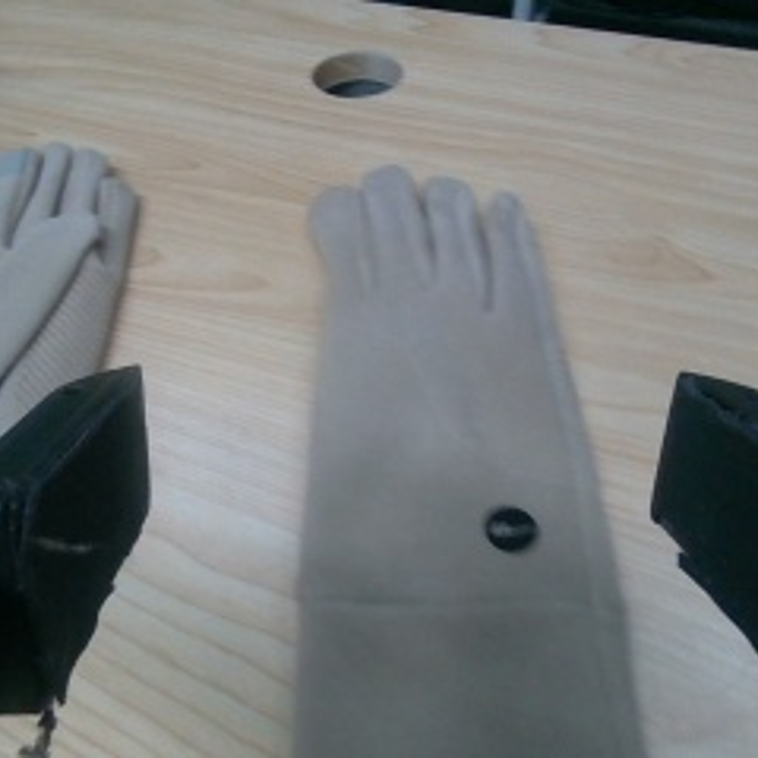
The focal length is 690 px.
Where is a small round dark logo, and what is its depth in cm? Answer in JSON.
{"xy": [510, 529], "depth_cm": 19.2}
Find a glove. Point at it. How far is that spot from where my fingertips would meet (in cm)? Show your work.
Where the fingertips would meet: pixel (388, 418), depth ≈ 11.2 cm
Glove: pixel (462, 639), depth ≈ 17.5 cm
Forward = object depth - fingertip depth = 17.5 - 11.2 = 6.3 cm
Right of the fingertips ≈ 2.4 cm
Down from the fingertips ≈ 6.0 cm
Distance = √(forward² + right² + down²) = √(6.3² + 2.4² + 6.0²) = 9.0 cm
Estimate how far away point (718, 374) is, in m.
0.236
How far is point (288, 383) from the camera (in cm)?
24.5
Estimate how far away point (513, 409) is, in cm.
22.2
